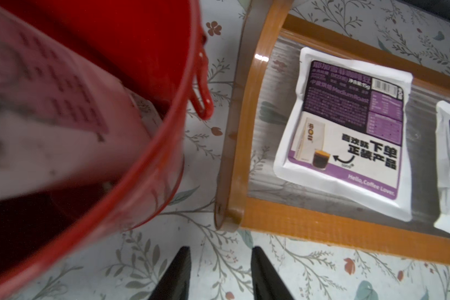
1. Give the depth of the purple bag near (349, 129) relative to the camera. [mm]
The purple bag near (349, 129) sits about 142 millimeters away.
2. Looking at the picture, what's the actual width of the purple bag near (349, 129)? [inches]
Approximately 4 inches.
